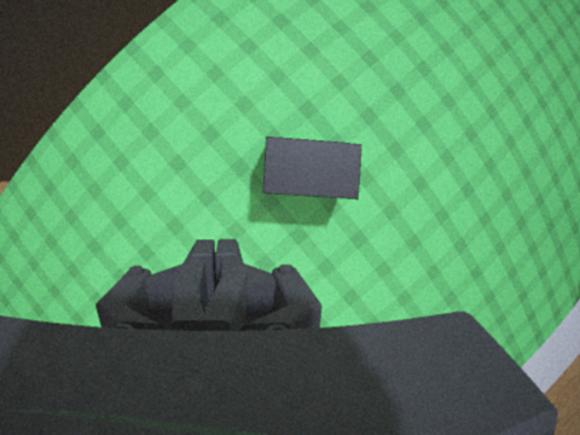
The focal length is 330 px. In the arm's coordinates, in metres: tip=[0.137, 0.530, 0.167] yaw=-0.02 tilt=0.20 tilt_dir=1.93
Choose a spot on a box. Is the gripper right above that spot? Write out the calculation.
Box: at (312, 168)
Where the gripper would land: (245, 212)
Error right in the image ≈ 0.053 m
Error up in the image ≈ 0.038 m
Image right, in the arm's axes = (cos(yaw), sin(yaw)) = (cos(-0.02), sin(-0.02)) = (1.000, -0.020)
Image up, in the arm's axes = (-sin(yaw), cos(yaw)) = (0.020, 1.000)
Move = error right × image right + error up × image up = 0.053 × (1.000, -0.020) + 0.038 × (0.020, 1.000) = (0.054, 0.037) m
New position = tip + move = (0.137, 0.530) + (0.054, 0.037) = (0.191, 0.567) m
Distance to move = √(0.054² + 0.037²) = 0.065 m
Lined up (within 0.02 m)? 0.065 ≥ 0.02, so no
